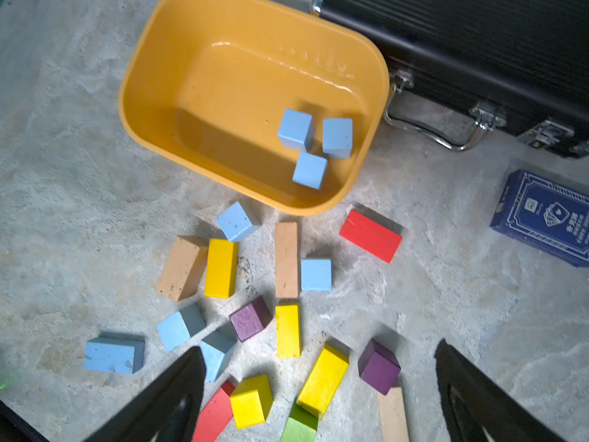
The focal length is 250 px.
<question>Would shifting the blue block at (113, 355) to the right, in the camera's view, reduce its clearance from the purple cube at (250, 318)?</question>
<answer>yes</answer>
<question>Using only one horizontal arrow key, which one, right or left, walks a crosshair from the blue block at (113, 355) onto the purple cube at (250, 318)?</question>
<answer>right</answer>
